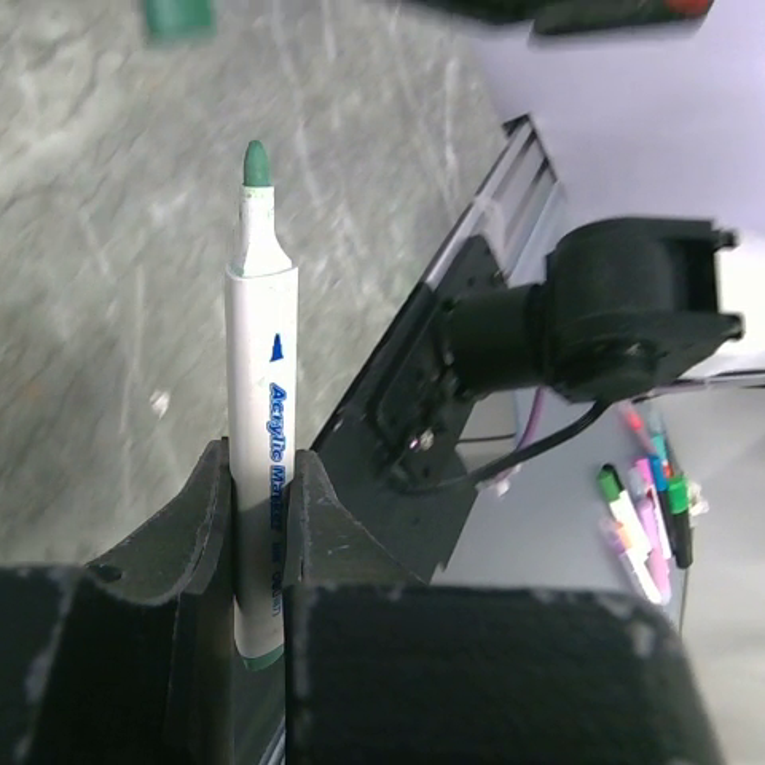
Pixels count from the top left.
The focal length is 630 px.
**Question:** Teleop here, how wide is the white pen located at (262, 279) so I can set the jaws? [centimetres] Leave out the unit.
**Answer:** 1.2

